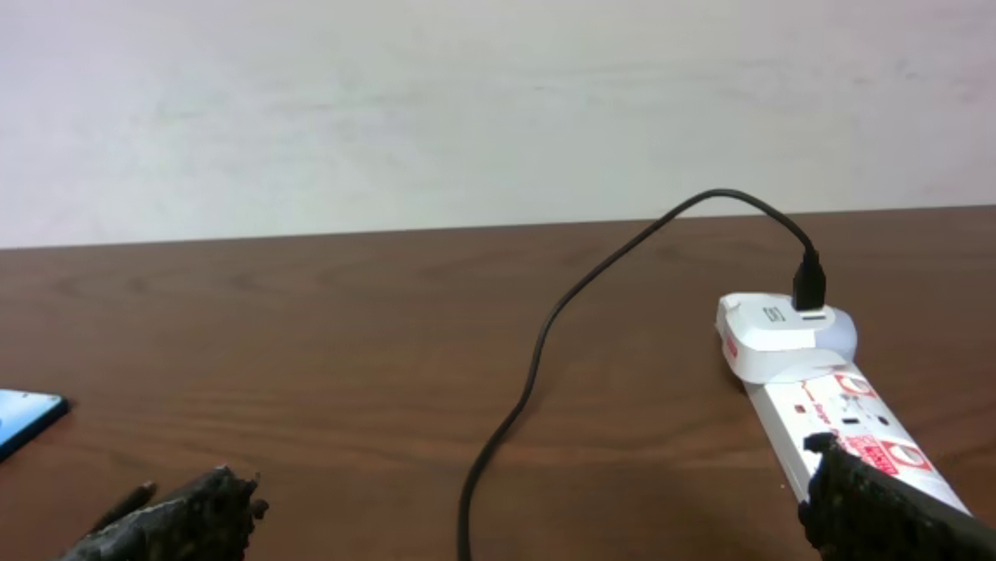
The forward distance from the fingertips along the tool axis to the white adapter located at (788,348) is 8.3 inches.
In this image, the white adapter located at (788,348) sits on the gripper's right.
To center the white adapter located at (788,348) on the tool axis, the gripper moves 6.2 inches right and 3.2 inches down.
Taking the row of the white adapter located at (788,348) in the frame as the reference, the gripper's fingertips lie below it.
